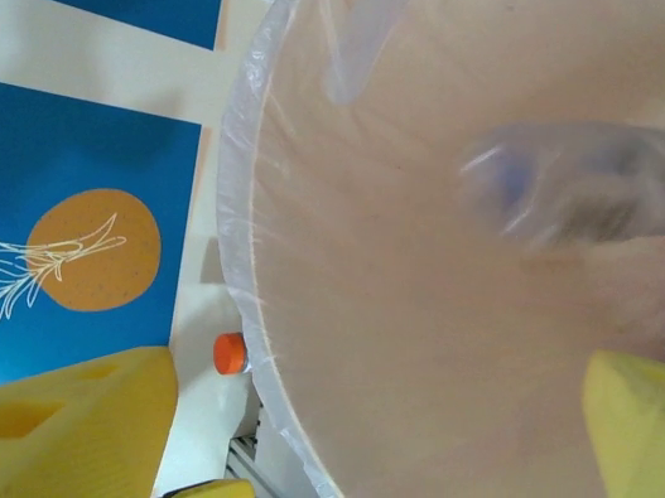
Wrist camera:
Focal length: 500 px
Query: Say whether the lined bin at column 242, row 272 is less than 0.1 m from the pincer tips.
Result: no
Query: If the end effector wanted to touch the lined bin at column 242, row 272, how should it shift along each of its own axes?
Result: left by 0.063 m, down by 0.064 m and forward by 0.121 m
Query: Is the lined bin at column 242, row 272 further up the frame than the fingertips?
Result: yes
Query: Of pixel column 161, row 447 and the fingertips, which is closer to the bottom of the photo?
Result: pixel column 161, row 447
